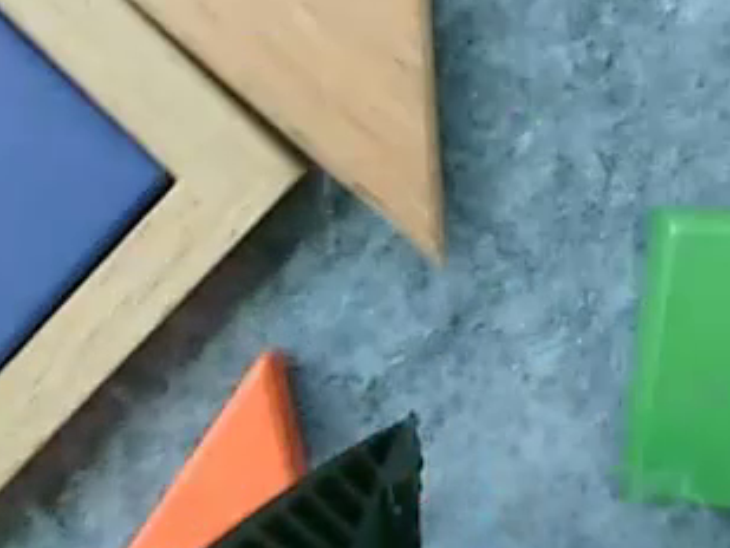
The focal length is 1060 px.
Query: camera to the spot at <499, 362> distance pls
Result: Looks like 12.8 cm.
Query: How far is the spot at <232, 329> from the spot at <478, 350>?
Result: I'd say 3.0 cm.
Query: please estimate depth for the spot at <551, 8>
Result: 11.6 cm from the camera.
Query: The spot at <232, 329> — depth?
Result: Maybe 13.1 cm.
